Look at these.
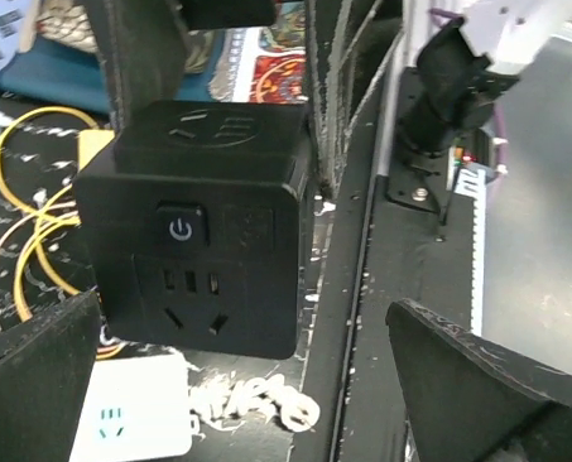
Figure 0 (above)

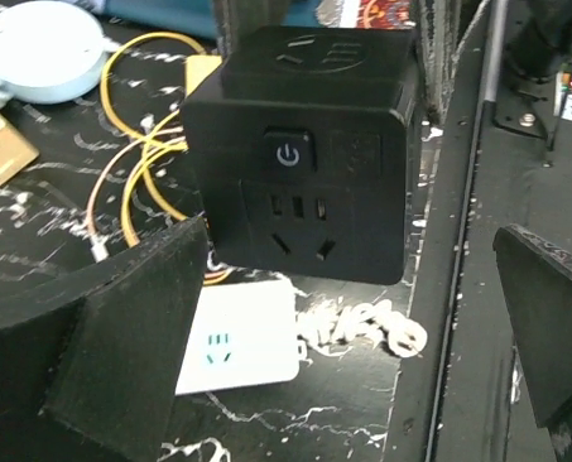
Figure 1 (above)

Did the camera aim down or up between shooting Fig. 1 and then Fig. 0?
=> Up
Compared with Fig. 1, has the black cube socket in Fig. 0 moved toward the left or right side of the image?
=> Left
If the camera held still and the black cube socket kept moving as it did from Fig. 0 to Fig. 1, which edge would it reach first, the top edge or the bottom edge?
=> The top edge
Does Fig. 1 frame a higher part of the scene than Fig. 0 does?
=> No
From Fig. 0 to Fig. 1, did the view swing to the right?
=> No
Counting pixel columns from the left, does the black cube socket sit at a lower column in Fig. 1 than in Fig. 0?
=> No
